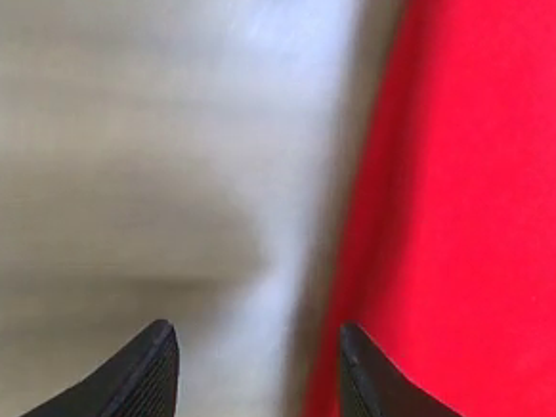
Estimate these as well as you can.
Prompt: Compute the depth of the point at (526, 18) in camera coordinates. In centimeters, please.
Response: ~16.6 cm

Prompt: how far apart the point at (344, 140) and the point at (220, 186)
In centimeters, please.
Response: ~3.0 cm

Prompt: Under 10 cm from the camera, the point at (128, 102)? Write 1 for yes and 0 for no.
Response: 0

